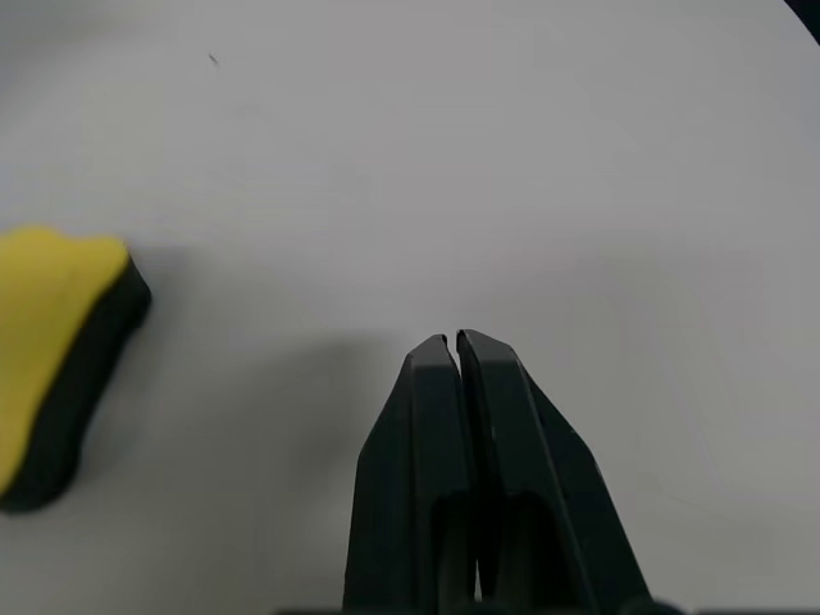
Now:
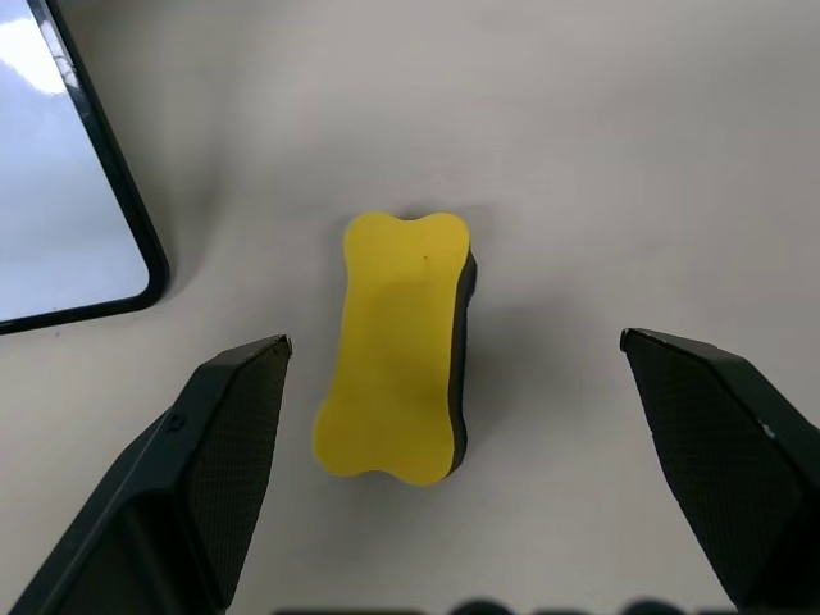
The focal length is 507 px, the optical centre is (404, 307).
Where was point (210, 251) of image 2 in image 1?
out of view
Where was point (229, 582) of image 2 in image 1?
on the gripper
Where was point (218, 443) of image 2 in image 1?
on the gripper
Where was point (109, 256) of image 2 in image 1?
out of view
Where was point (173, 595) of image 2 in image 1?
on the gripper
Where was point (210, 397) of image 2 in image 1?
on the gripper
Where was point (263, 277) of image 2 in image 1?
out of view
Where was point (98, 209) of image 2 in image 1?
out of view
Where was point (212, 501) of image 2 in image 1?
on the gripper
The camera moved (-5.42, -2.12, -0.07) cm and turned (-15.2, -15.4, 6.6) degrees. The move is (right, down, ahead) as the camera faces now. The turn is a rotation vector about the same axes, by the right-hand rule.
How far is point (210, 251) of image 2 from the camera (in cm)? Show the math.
Same point in image 1: out of view, so can't triangulate
Depth ≈ 16.2 cm
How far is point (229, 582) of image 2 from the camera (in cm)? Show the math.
Same point in image 1: it moves with the camera, so can't triangulate
Depth ≈ 7.2 cm
